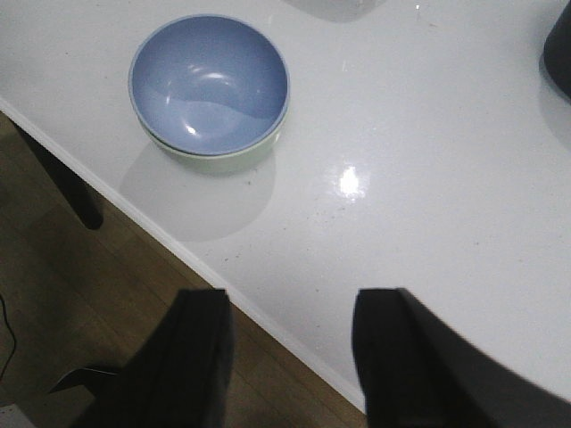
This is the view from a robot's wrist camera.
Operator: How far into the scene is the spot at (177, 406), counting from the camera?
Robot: 0.073 metres
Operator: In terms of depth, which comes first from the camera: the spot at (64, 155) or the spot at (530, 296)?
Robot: the spot at (530, 296)
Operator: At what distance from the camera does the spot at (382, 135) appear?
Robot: 0.441 metres
